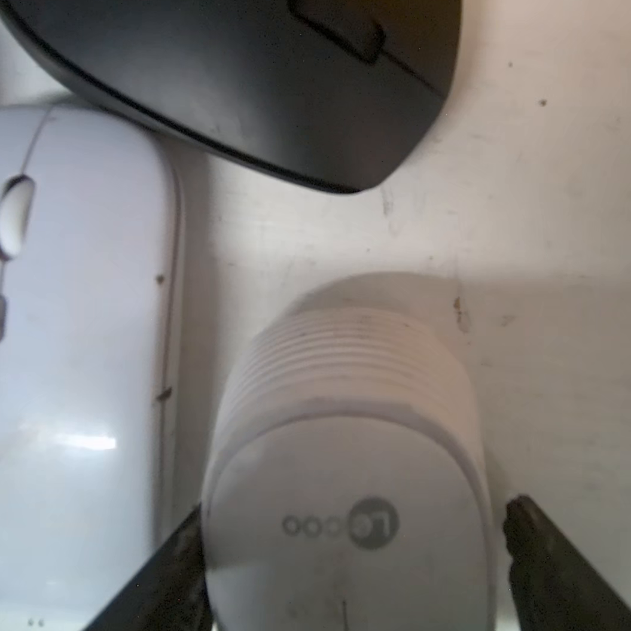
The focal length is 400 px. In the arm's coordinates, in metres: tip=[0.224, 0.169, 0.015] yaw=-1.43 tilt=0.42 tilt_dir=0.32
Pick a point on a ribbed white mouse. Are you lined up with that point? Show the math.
Ribbed white mouse: pixel (350, 461)
Where the gripper would land: (370, 518)
Error right in the picture ≈ -0.002 m
Error up in the picture ≈ 0.022 m
Picture right, in the arm's axes = (cos(yaw), sin(yaw)) = (cos(-1.43), sin(-1.43)) = (0.140, -0.990)
Picture up, in the arm's axes = (-sin(yaw), cos(yaw)) = (0.990, 0.140)
Move = error right × picture right + error up × picture up = -0.002 × (0.140, -0.990) + 0.022 × (0.990, 0.140) = (0.021, 0.005) m
New position = tip + move = (0.224, 0.169) + (0.021, 0.005) = (0.245, 0.174) m
Length of the move = √(0.021² + 0.005²) = 0.022 m
Lined up (within 0.02 m)? 0.022 ≥ 0.02, so no
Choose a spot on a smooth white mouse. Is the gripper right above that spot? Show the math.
Smooth white mouse: pixel (33, 355)
Where the gripper would land: (370, 518)
Error right in the picture ≈ -0.063 m
Error up in the picture ≈ 0.038 m
Picture right, in the arm's axes = (cos(yaw), sin(yaw)) = (cos(-1.43), sin(-1.43)) = (0.140, -0.990)
Picture up, in the arm's axes = (-sin(yaw), cos(yaw)) = (0.990, 0.140)
Move = error right × picture right + error up × picture up = -0.063 × (0.140, -0.990) + 0.038 × (0.990, 0.140) = (0.029, 0.068) m
New position = tip + move = (0.224, 0.169) + (0.029, 0.068) = (0.253, 0.237) m
Length of the move = √(0.029² + 0.068²) = 0.074 m
Lined up (within 0.02 m)? 0.074 ≥ 0.02, so no
